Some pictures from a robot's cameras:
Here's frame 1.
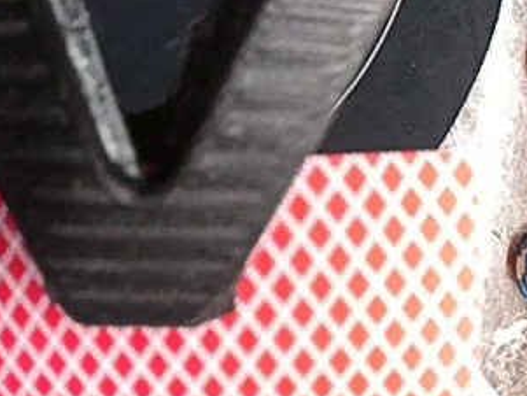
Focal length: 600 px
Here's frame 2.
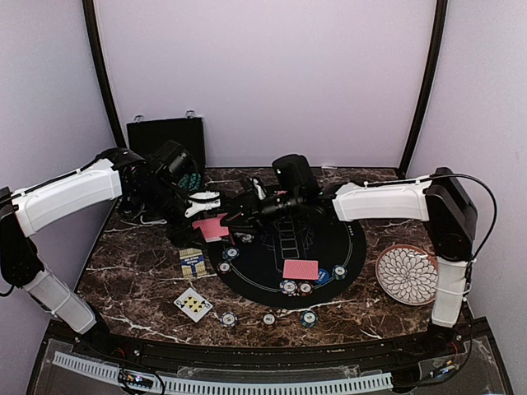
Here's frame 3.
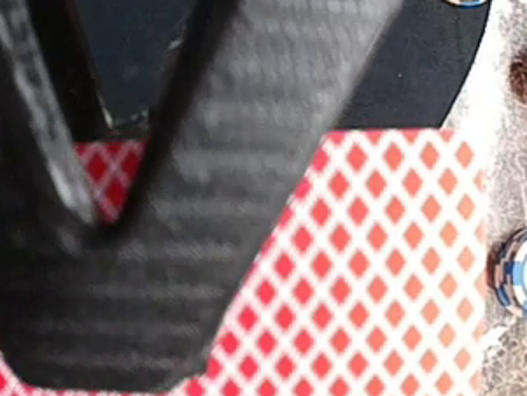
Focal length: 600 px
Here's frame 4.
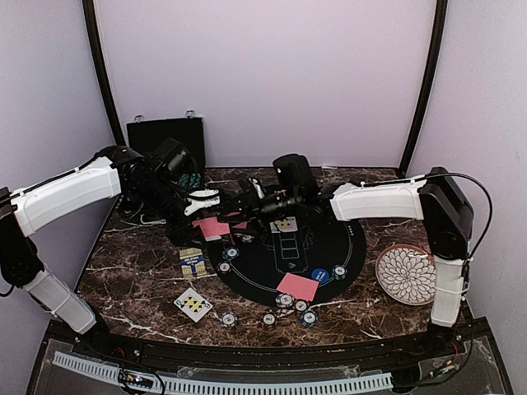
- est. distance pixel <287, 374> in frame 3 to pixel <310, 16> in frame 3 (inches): 1.5
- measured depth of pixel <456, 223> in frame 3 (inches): 2.4
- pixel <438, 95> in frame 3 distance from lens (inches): 10.2
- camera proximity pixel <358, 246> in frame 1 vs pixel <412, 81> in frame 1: pixel <358, 246> in frame 1
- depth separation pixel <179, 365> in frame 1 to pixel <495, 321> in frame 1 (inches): 7.5
